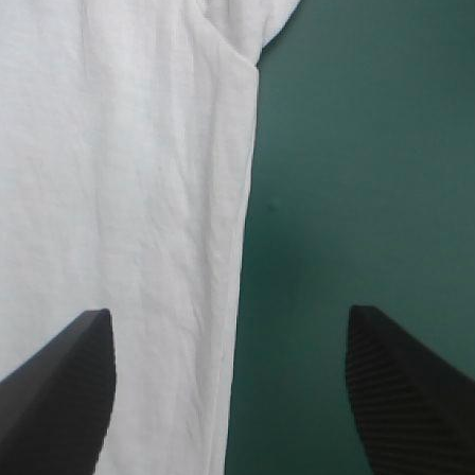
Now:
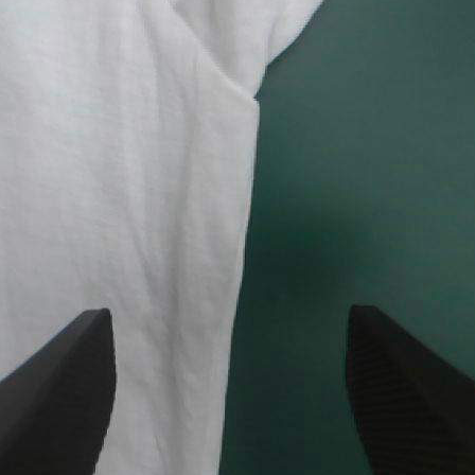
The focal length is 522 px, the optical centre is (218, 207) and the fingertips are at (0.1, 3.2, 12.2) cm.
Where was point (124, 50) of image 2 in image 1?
[173, 44]
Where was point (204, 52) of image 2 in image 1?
[223, 41]
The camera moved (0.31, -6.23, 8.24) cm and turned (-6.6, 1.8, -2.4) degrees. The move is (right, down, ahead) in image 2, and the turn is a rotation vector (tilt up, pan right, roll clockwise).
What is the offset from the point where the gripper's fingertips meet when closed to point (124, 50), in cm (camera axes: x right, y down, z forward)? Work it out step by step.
In image 1: (173, 44)
Lens distortion: small
Without the rotation = (173, 44) rotated by (6.6, -1.8, 2.4) degrees = (163, -28)
Shift in y = -28 − 50 = -78 px
Pixels from centre = -28 − 207 = -235 px
Depth = (focal length × move down − pixels from centre × move ahead) ÷ shift = (522 × (-6.23) − (-235) × 8.24) ÷ (-78) = (-3252.06 − (-1936.4)) ÷ (-78) = -1315.66 ÷ (-78) = 16.9 cm
Right of the camera = (x − centre x) × depth ÷ focal length = (124 − 218) × 16.9 ÷ 522 = -3.0 cm
Down from the camera = (y − centre y) × depth ÷ focal length = (50 − 207) × 16.9 ÷ 522 = -5.1 cm
From the fingertips = (right, down, depth) − fingertips = (-3.0, -5.1, 16.9) − (0.1, 3.2, 12.2) = (-3.1, -8.3, 4.7) cm
Is that point where the fingertips would close? no
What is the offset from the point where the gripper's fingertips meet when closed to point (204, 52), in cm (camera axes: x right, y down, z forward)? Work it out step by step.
In image 1: (223, 41)
Lens distortion: small
Without the rotation = (223, 41) rotated by (6.6, -1.8, 2.4) degrees = (215, -28)
Shift in y = -28 − 52 = -80 px
Pixels from centre = -28 − 207 = -235 px
Depth = (focal length × move down − pixels from centre × move ahead) ÷ shift = (522 × (-6.23) − (-235) × 8.24) ÷ (-80) = (-3252.06 − (-1936.4)) ÷ (-80) = -1315.66 ÷ (-80) = 16.4 cm
Right of the camera = (x − centre x) × depth ÷ focal length = (204 − 218) × 16.4 ÷ 522 = -0.4 cm
Down from the camera = (y − centre y) × depth ÷ focal length = (52 − 207) × 16.4 ÷ 522 = -4.9 cm
From the fingertips = (right, down, depth) − fingertips = (-0.4, -4.9, 16.4) − (0.1, 3.2, 12.2) = (-0.5, -8.1, 4.2) cm
Is that point where the fingertips would close? no
